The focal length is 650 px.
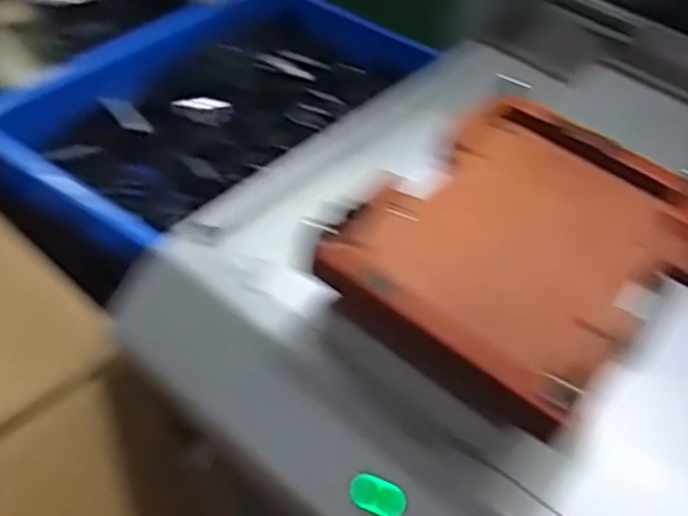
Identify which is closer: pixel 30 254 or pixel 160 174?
pixel 30 254

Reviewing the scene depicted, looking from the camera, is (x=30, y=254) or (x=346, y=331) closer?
(x=346, y=331)

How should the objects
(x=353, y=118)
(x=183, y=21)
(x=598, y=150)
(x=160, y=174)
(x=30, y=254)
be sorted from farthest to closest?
(x=183, y=21), (x=160, y=174), (x=30, y=254), (x=353, y=118), (x=598, y=150)

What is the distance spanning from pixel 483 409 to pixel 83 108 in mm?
513

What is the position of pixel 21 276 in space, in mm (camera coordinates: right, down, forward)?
(-284, 16, 579)

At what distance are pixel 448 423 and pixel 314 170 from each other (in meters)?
0.21

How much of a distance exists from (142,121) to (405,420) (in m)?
0.47

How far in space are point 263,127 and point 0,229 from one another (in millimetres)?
268

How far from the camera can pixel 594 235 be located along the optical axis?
15.05 inches

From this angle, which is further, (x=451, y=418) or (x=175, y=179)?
(x=175, y=179)

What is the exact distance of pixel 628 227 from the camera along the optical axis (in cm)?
38.6

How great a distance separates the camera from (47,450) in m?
0.41

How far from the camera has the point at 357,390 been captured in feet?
1.19

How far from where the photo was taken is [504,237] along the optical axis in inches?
14.90

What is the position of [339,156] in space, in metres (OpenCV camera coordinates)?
(-0.003, -0.075, 0.488)

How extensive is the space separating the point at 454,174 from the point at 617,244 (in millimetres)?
103

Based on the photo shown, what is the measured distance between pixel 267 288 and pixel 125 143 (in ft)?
1.16

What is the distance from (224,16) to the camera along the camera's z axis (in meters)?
0.76

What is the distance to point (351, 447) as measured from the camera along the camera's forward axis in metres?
0.35

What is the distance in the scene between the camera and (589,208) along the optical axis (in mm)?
398

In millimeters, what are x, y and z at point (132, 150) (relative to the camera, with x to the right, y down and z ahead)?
(-214, -108, 662)

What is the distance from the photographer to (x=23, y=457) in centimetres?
39.7

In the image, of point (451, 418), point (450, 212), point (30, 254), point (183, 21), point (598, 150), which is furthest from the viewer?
point (183, 21)
